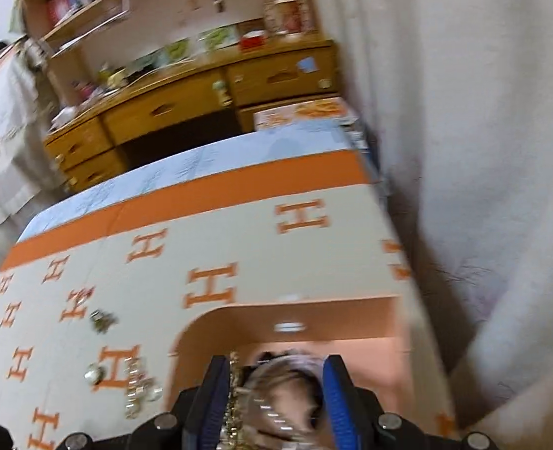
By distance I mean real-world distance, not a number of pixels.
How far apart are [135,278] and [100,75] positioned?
1482 millimetres

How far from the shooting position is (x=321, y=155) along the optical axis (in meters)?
0.38

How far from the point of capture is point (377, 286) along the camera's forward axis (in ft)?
0.72

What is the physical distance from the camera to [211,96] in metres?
0.94

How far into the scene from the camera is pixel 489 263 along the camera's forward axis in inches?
11.36

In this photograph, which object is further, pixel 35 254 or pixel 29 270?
pixel 35 254

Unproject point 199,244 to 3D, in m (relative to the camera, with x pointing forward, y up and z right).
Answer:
(0.302, -0.018, -0.077)

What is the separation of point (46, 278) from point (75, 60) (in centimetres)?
142.9

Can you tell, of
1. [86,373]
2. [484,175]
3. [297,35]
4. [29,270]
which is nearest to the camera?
[86,373]

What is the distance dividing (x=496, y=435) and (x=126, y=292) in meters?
0.33

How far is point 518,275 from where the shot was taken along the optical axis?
0.490ft

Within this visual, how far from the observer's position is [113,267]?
313 millimetres

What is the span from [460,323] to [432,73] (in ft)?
1.09

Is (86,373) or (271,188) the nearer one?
(86,373)

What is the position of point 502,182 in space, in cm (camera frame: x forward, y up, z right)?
(23.1, 5.1, 21.1)

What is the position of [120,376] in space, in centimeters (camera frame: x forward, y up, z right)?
(20.5, -11.8, -13.0)

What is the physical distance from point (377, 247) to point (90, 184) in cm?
128.6

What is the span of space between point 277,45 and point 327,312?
0.95m

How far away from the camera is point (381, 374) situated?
16.5 centimetres

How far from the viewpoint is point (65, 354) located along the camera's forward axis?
23.4 cm

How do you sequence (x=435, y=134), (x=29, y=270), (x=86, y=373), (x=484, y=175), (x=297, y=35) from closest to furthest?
(x=86, y=373) → (x=484, y=175) → (x=435, y=134) → (x=29, y=270) → (x=297, y=35)

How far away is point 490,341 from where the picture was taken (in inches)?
7.22
